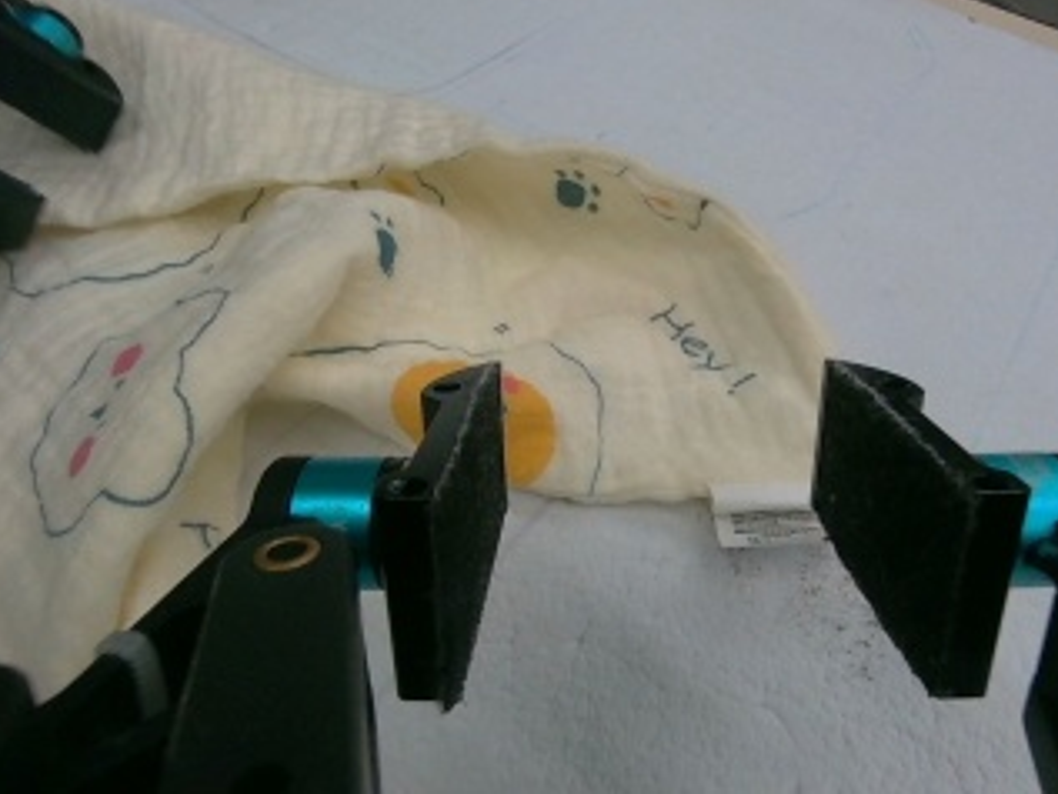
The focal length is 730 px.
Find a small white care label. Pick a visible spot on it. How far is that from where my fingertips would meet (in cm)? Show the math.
Where the fingertips would meet: pixel (644, 435), depth ≈ 11.2 cm
Small white care label: pixel (765, 518), depth ≈ 16.3 cm
Forward = object depth - fingertip depth = 16.3 - 11.2 = 5.1 cm
Right of the fingertips ≈ 3.1 cm
Down from the fingertips ≈ 2.2 cm
Straight-line distance = √(forward² + right² + down²) = √(5.1² + 3.1² + 2.2²) = 6.4 cm
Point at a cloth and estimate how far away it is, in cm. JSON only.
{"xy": [589, 265], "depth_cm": 19.7}
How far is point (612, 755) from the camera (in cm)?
13.5
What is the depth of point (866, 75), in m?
0.29
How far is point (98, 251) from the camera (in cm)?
18.8
